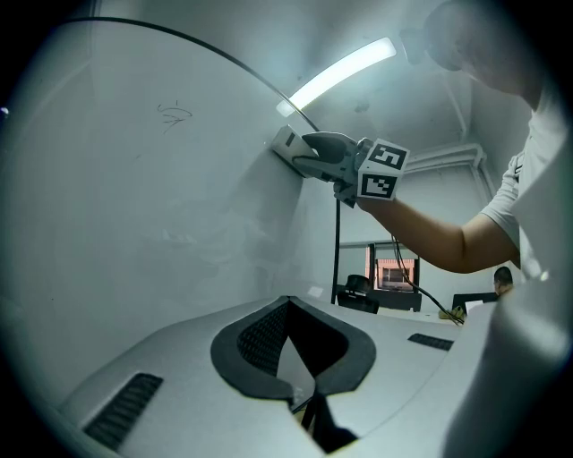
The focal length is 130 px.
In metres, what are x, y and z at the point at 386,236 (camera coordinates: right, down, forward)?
(1.612, 0.107, 1.912)

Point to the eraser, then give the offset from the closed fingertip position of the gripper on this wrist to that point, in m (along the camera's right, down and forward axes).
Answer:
(286, 143), offset (-0.010, -0.213, 0.114)

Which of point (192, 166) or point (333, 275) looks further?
point (333, 275)

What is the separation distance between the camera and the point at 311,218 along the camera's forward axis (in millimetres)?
302

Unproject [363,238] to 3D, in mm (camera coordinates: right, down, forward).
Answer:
(1341, 149, 2205)

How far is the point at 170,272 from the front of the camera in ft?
0.384

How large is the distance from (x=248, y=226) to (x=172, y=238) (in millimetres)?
100

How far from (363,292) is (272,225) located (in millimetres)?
1476

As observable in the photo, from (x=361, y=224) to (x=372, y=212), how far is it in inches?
91.04

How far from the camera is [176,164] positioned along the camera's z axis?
0.129 m

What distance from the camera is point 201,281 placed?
0.140 m

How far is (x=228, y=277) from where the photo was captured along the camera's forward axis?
164 millimetres

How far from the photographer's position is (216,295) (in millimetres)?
149

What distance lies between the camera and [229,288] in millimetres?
162

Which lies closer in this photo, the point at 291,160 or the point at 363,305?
the point at 291,160

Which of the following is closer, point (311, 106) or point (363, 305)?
point (363, 305)

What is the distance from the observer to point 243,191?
0.631ft

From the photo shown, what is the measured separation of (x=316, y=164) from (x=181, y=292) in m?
0.277
